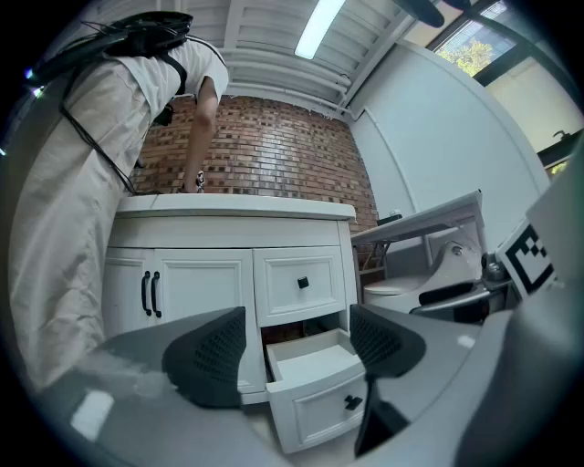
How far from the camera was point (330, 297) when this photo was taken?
411 mm

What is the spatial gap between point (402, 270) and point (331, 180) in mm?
982

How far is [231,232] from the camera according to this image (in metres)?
0.371

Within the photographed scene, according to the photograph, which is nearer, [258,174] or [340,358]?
[340,358]

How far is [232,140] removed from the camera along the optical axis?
985 mm

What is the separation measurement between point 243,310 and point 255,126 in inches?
59.89

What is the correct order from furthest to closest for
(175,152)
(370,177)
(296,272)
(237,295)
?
(370,177) > (175,152) > (296,272) > (237,295)

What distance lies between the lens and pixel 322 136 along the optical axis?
1301 millimetres

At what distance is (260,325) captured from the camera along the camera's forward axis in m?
0.330

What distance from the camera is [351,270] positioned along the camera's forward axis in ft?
1.492

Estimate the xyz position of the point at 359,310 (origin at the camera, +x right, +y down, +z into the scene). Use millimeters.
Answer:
(42, 49, 78)

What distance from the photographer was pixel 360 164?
1.354 m

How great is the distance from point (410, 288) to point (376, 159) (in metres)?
1.316

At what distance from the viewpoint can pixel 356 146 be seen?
144.0 centimetres

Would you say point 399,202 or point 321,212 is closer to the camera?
point 321,212

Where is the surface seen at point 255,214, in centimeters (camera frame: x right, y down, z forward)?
(-11.5, -5.8, 39.1)

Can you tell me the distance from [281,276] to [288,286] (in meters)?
0.037
